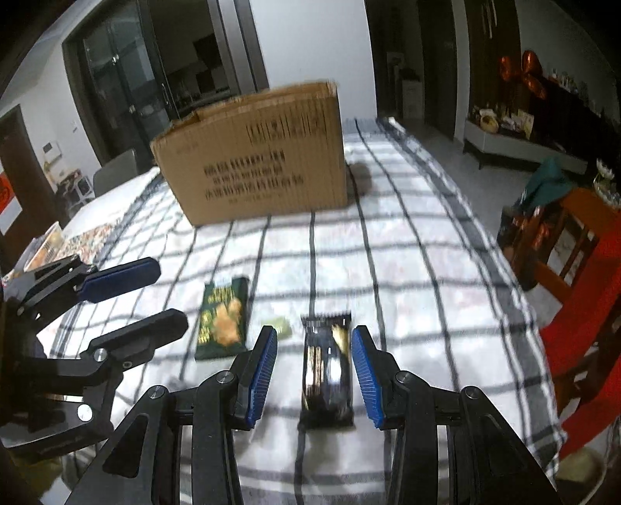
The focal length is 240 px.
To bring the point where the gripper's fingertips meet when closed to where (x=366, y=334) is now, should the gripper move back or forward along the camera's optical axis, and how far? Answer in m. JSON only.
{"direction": "back", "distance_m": 0.020}

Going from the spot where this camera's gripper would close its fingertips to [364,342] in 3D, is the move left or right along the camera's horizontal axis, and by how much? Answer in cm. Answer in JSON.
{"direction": "right", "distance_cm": 2.2}

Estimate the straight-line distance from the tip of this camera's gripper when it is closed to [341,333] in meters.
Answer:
0.059

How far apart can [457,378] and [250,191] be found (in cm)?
29.4

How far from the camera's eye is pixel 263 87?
3.490ft

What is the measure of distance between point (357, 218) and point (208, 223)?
21.2cm

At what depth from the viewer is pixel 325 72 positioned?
99.0cm

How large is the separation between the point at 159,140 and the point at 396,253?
12.73 inches

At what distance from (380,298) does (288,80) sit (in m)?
1.364

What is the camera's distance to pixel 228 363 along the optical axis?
18.9 centimetres

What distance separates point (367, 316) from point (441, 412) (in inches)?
5.39

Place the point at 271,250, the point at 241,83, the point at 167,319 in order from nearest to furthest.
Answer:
1. the point at 167,319
2. the point at 271,250
3. the point at 241,83

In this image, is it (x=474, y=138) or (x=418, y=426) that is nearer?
(x=418, y=426)

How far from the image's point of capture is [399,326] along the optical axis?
188 mm

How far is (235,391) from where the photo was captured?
73 millimetres

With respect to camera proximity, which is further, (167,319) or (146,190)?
(146,190)

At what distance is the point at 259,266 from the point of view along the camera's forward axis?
25.8 centimetres

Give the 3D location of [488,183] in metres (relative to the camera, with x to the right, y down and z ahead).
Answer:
(1.450, -0.701, 1.517)

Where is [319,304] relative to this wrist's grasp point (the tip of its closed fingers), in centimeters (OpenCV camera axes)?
(0.4, -0.3, 8.6)

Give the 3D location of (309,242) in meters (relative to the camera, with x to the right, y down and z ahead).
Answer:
(-0.006, -0.029, 0.272)

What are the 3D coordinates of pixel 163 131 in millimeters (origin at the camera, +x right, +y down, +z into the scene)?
(-1101, -1001, 1288)

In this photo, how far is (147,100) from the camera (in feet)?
3.490

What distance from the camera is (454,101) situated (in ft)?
5.831

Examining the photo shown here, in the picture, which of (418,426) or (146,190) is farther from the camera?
(146,190)

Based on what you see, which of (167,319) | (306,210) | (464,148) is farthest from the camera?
(464,148)

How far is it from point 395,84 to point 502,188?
2161 millimetres

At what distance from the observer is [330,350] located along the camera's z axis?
0.573 feet
